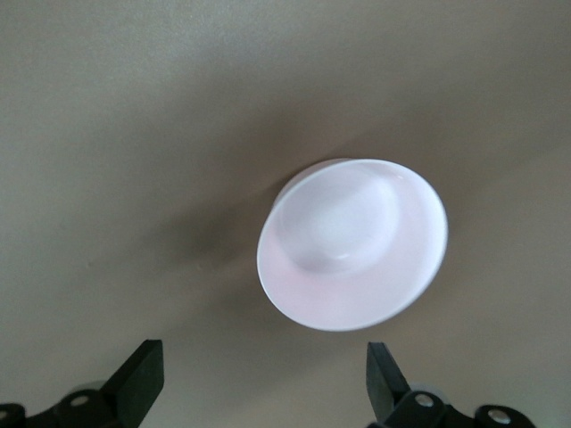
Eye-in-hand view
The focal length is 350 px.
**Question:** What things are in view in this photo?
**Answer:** A pale pinkish-white bowl on a plain greyish-beige surface, and two black gripper fingers.

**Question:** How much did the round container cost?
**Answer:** Can't tell from the photo.

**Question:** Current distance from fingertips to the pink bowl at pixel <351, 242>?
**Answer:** 12.4 cm

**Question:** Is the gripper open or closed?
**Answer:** The gripper is open, with its two fingers apart.

